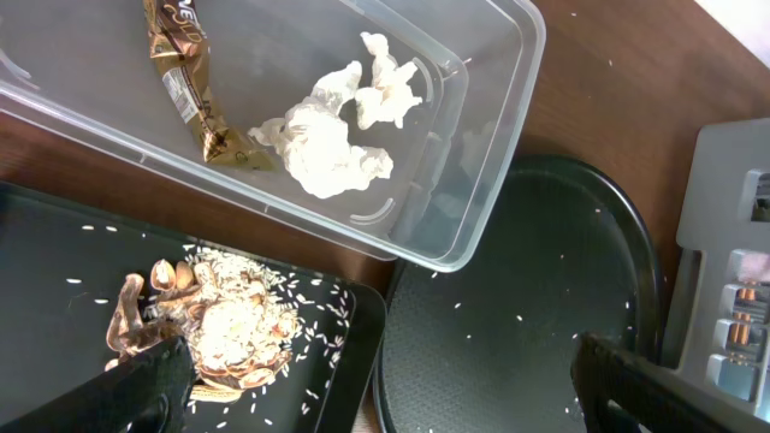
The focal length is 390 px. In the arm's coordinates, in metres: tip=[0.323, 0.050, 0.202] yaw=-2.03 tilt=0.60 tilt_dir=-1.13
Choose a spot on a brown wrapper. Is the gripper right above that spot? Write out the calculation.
Brown wrapper: at (177, 36)
Spot straight below the gripper: (273, 262)
Error right in the picture ≈ -0.061 m
Error up in the picture ≈ 0.142 m
Picture right, in the arm's axes = (cos(yaw), sin(yaw)) = (cos(-2.03), sin(-2.03)) = (-0.443, -0.896)
Picture up, in the arm's axes = (-sin(yaw), cos(yaw)) = (0.896, -0.443)
Move = error right × picture right + error up × picture up = -0.061 × (-0.443, -0.896) + 0.142 × (0.896, -0.443) = (0.154, -0.008) m
Target = tip + move = (0.323, 0.050) + (0.154, -0.008) = (0.477, 0.042) m
Length of the move = √(0.154² + (-0.008)²) = 0.154 m
Lined up (within 0.02 m)? 0.154 ≥ 0.02, so no
